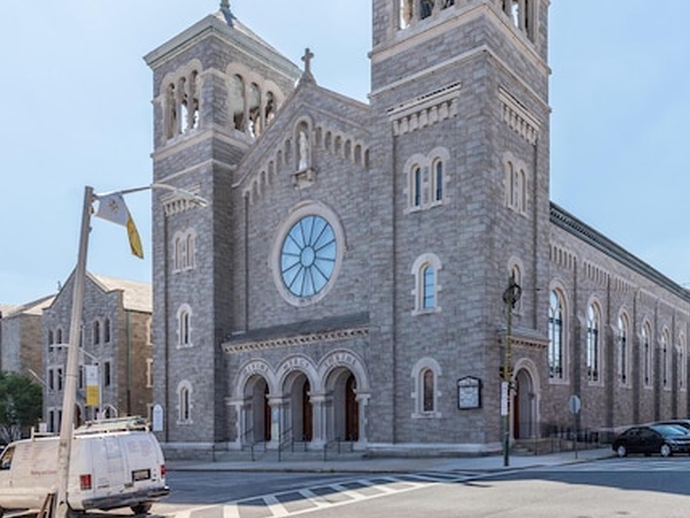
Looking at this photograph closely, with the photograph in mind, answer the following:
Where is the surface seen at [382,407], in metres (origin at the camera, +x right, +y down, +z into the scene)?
(1.55, 5.97, 31.18)

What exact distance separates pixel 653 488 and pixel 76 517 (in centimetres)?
1230

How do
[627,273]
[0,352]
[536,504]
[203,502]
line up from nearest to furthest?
[536,504]
[203,502]
[627,273]
[0,352]

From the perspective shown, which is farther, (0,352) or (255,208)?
(0,352)

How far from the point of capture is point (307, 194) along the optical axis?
3759 cm

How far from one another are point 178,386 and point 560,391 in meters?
19.8

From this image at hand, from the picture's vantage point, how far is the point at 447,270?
29.8 metres

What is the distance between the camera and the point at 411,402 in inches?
1197

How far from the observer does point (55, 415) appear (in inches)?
2210

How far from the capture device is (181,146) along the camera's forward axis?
1702 inches

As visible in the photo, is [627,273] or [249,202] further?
[627,273]

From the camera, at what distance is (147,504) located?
16740 mm

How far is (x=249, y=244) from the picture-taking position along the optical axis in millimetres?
40343

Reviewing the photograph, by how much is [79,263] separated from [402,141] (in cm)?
1885

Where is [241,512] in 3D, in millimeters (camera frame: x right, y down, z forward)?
(-2130, 5220, 16225)

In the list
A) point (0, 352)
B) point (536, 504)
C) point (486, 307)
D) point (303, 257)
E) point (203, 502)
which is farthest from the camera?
point (0, 352)

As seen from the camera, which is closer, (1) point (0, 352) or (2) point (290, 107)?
(2) point (290, 107)

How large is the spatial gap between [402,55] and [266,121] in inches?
558

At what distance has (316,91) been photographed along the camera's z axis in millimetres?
37092

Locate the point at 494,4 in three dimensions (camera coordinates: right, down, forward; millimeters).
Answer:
(5987, -10236, 30264)

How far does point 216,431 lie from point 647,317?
30.2 m

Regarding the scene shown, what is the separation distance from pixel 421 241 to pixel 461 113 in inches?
210

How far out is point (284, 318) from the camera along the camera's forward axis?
3788 cm
